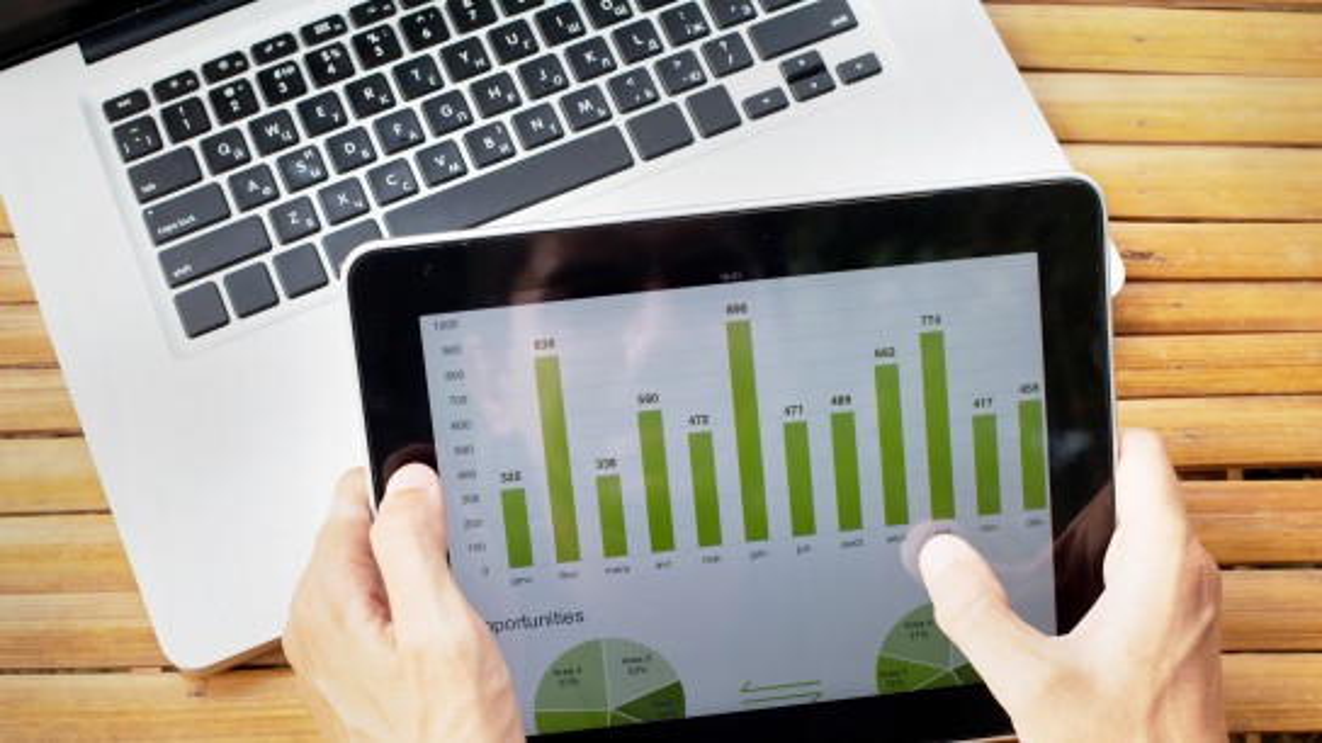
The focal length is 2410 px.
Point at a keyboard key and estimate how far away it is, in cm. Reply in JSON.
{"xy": [513, 185], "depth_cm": 86.7}
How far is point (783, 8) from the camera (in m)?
0.893
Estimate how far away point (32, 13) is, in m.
0.871
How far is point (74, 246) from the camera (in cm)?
86.4
